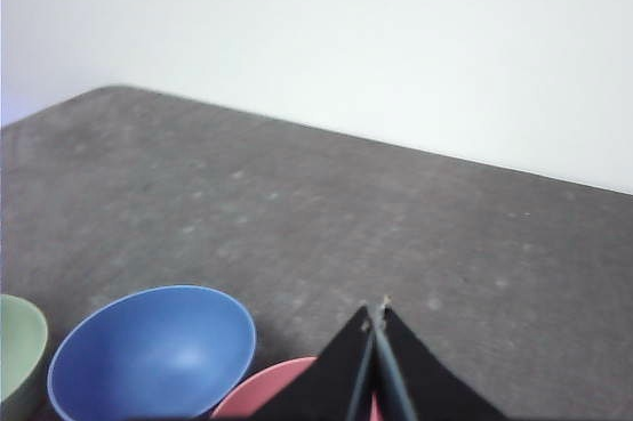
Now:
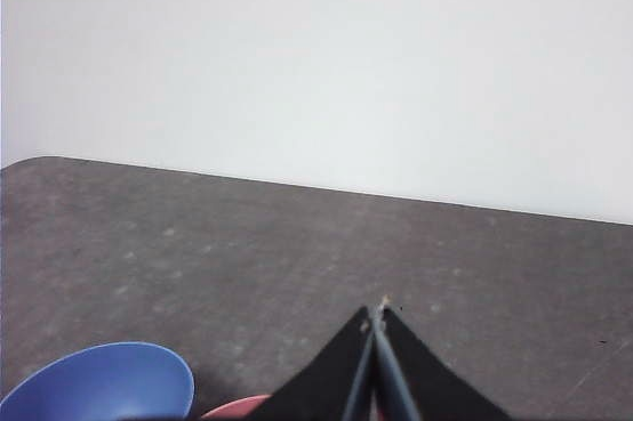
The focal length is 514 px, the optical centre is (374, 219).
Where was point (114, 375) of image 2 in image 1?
[179, 317]
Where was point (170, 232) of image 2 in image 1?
[238, 175]
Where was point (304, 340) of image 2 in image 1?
[363, 301]
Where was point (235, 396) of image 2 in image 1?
[291, 351]
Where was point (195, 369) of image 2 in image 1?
[256, 318]
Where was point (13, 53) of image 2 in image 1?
out of view
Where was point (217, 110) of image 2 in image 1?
[291, 52]
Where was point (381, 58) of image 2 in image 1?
[470, 8]
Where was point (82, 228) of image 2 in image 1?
[154, 163]
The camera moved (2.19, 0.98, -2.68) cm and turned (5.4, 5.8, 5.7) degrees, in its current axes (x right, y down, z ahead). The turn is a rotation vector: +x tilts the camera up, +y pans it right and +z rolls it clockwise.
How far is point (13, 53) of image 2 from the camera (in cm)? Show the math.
Match in image 1: out of view, so can't triangulate
Depth: about 88.9 cm
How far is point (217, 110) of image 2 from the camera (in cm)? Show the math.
Match in image 1: (291, 52)
Lens distortion: small
Without the rotation = (291, 52) rotated by (-5.4, -5.8, -5.7) degrees = (225, 112)
Disparity in x = 225 - 217 = 8 px, too small to triangulate
Depth: about 86.8 cm
